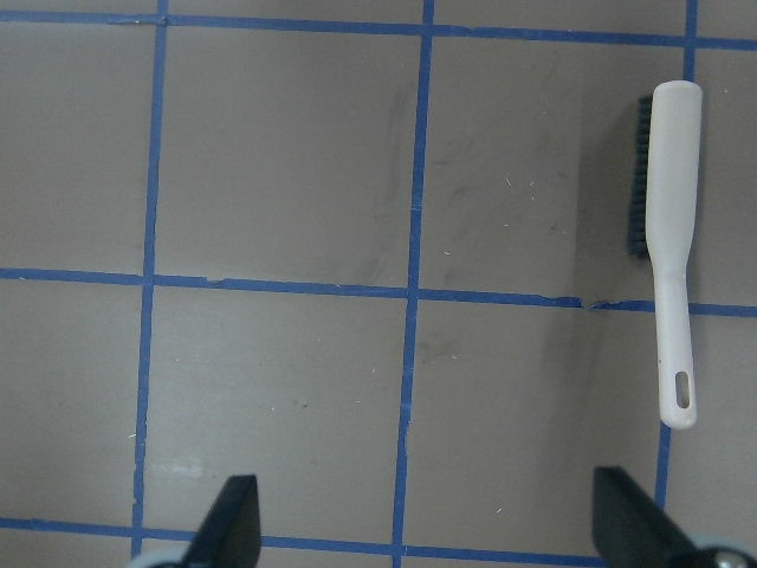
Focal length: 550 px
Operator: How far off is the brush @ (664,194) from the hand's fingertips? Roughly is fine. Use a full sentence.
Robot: The distance separating the brush @ (664,194) from the fingertips is 38 cm.
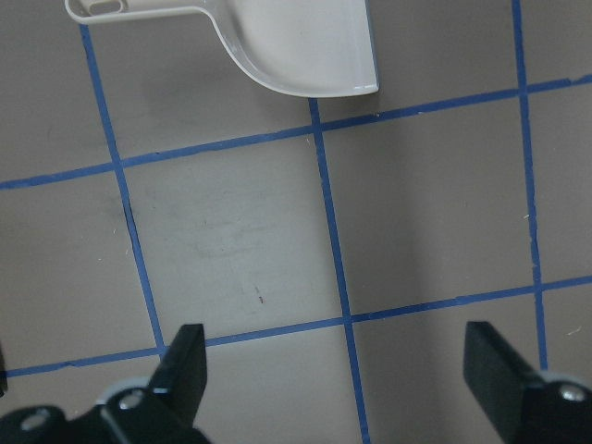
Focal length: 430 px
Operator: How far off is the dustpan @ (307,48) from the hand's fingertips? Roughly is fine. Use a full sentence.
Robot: The distance separating the dustpan @ (307,48) from the fingertips is 39 cm.
